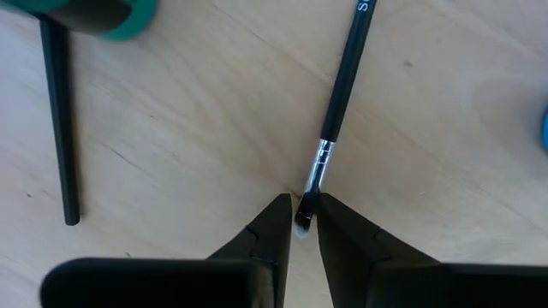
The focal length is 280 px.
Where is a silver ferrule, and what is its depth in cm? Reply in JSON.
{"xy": [326, 145], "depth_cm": 8.9}
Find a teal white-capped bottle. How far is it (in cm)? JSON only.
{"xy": [115, 20], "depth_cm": 7.8}
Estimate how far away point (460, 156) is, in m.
0.089
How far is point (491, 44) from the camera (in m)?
0.080
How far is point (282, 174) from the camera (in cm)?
9.2
